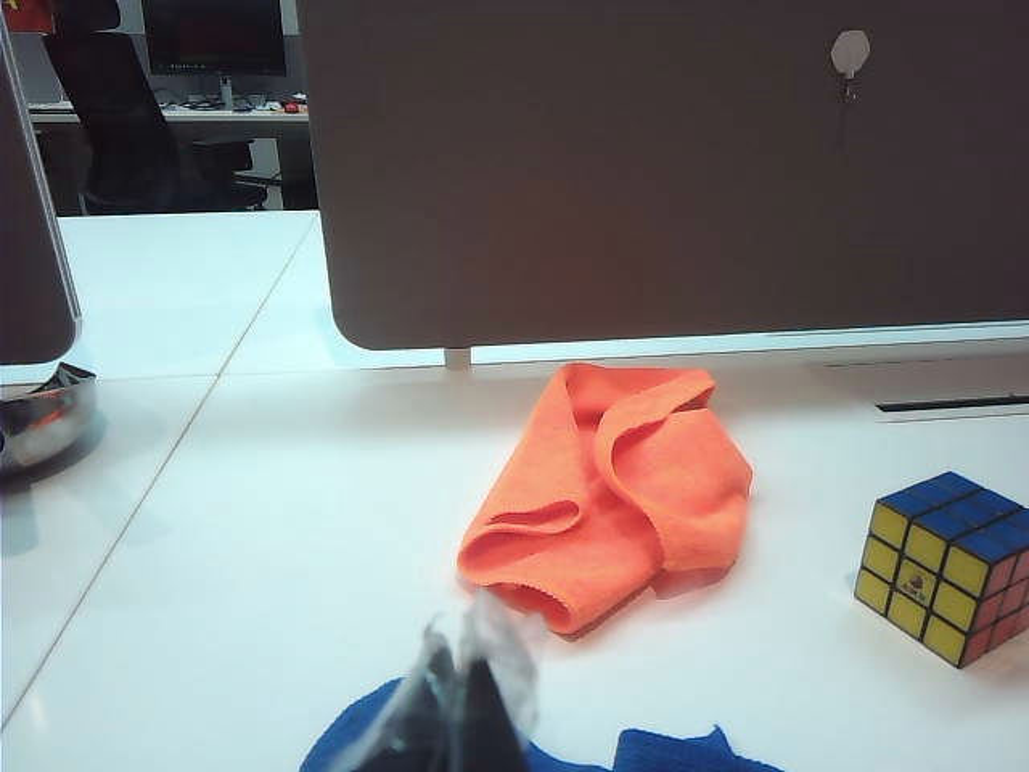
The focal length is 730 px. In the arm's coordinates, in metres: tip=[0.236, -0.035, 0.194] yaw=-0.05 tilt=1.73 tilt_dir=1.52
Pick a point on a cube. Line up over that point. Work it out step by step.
Cube: at (942, 566)
Going straight down, the gripper lands: below the picture
Error right in the picture ≈ 0.187 m
Error up in the picture ≈ 0.205 m
Picture right, in the arm's axes = (cos(yaw), sin(yaw)) = (cos(-0.05), sin(-0.05)) = (0.999, -0.050)
Picture up, in the arm's axes = (-sin(yaw), cos(yaw)) = (0.050, 0.999)
Move = error right × picture right + error up × picture up = 0.187 × (0.999, -0.050) + 0.205 × (0.050, 0.999) = (0.197, 0.195) m
New position = tip + move = (0.236, -0.035) + (0.197, 0.195) = (0.433, 0.160) m
Distance to move = √(0.197² + 0.195²) = 0.277 m
Lined up before the move (within 0.02 m)? 0.277 ≥ 0.02, so no
